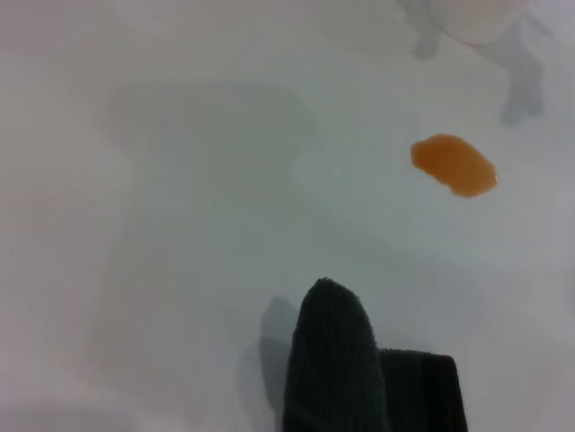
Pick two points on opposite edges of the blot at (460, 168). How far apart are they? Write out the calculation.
True size: about 4.6 cm
Opposite edges: (422, 141), (489, 188)
Size in pixels = sqrt((489 - 422)^2 + (188 - 141)^2) = 82 px
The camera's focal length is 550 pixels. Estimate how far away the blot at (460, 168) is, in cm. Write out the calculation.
Depth = focal length * true size / size in pixels = 550 * 4.6 / 82 = 30.9 cm
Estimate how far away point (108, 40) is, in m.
0.283
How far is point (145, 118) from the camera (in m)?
0.267
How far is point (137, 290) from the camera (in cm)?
22.5
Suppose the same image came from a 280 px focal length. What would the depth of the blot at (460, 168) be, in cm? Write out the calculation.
Depth = focal length * true size / size in pixels = 280 * 4.6 / 82 = 15.7 cm
